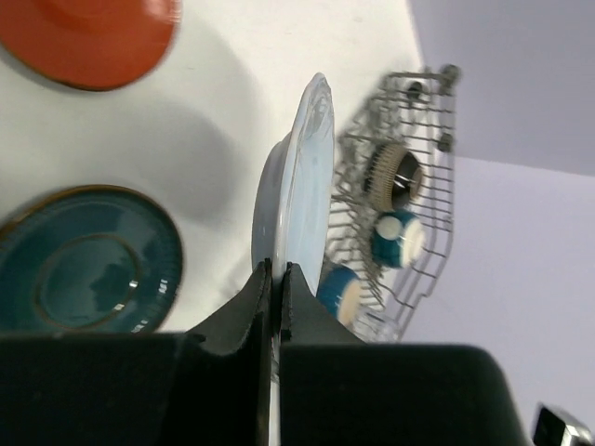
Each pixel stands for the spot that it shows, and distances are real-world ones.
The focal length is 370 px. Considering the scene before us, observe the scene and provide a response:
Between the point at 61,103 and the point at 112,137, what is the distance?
0.116 feet

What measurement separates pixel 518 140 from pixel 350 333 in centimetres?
84.7

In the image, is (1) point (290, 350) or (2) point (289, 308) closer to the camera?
(1) point (290, 350)

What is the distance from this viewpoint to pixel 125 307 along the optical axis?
274mm

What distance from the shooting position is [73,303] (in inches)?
9.48

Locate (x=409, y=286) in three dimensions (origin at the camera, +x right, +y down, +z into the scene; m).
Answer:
(0.276, 0.149, 0.884)

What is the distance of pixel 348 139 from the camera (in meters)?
0.492

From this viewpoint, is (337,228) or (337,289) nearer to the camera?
(337,289)

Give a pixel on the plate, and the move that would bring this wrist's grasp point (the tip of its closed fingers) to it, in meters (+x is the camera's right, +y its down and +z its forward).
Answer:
(307, 177), offset (0.012, -0.044, 0.048)

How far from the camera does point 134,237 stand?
264 mm

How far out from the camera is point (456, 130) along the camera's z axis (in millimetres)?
818

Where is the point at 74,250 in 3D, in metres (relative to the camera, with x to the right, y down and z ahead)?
(-0.143, 0.016, 0.233)

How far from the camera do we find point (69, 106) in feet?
0.697

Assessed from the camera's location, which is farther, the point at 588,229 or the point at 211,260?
the point at 588,229

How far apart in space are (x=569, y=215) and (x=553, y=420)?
587mm

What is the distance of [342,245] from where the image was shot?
0.567 meters

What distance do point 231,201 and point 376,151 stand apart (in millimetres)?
296

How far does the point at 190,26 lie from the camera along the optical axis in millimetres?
262
